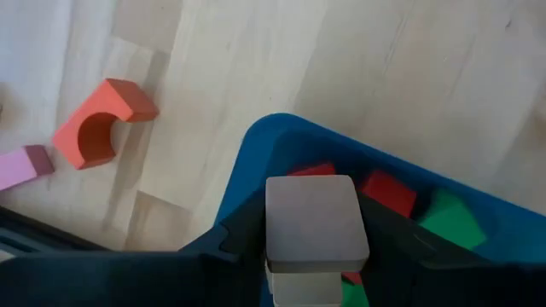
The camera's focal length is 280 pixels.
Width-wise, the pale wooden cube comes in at 3 cm.
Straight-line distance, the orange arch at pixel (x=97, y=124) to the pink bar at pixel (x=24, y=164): 7 cm.
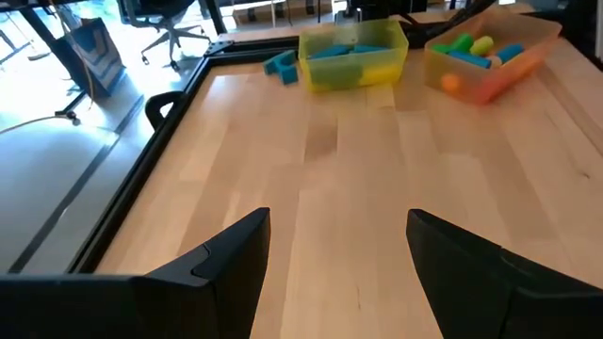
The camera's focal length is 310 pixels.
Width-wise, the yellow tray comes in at 18 cm.
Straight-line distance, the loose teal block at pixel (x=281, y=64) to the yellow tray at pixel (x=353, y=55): 17 cm.
